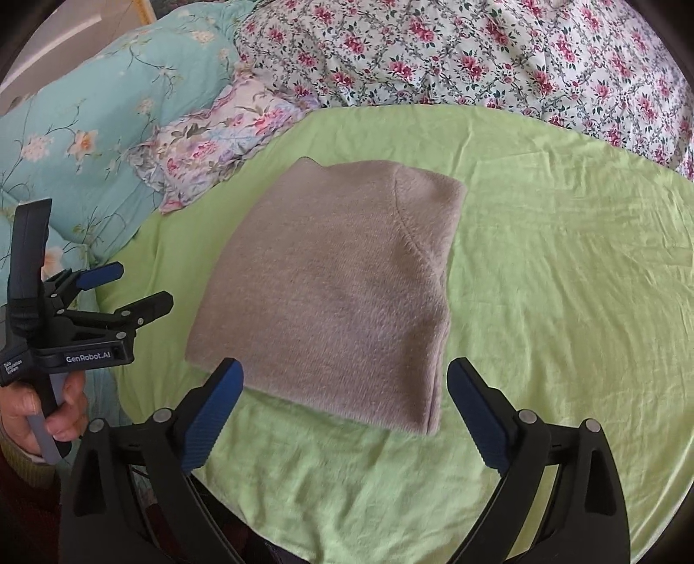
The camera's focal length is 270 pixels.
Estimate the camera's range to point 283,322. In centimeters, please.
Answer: 22.1
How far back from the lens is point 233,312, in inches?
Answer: 9.3
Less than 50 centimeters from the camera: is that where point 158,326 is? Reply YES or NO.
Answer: YES.
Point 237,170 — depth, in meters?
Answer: 0.546
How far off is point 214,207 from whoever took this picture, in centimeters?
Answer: 46.9
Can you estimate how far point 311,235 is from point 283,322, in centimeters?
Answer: 8.9
